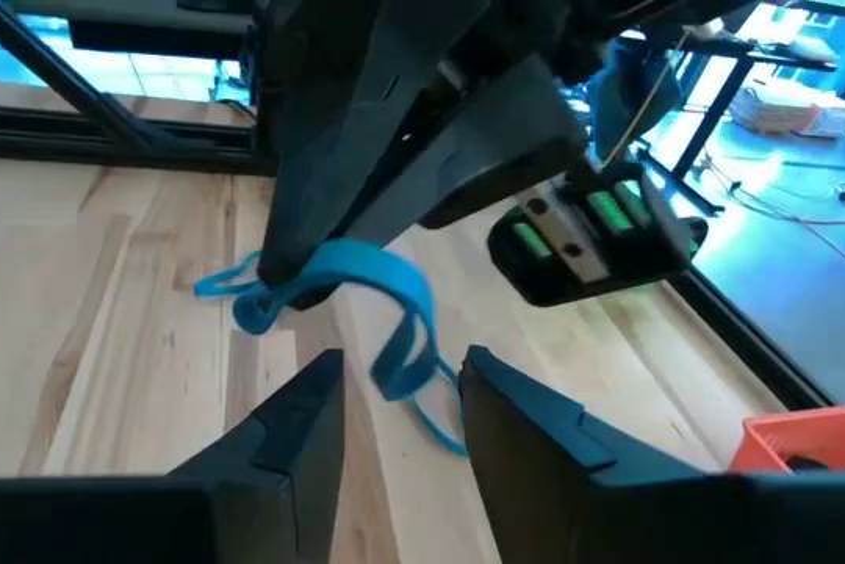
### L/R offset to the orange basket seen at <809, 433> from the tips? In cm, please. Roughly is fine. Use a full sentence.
Seen from the wrist camera, the orange basket seen at <809, 433> is offset from the fingertips by 25 cm to the right.

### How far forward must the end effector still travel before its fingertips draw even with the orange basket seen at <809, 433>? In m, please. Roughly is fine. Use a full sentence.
Only counting the approach direction, the orange basket seen at <809, 433> is forward of the fingertip plane by 0.15 m.

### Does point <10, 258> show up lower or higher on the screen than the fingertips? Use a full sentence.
In the photo, point <10, 258> appears higher than the fingertips.

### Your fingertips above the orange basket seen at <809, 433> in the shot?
Yes.

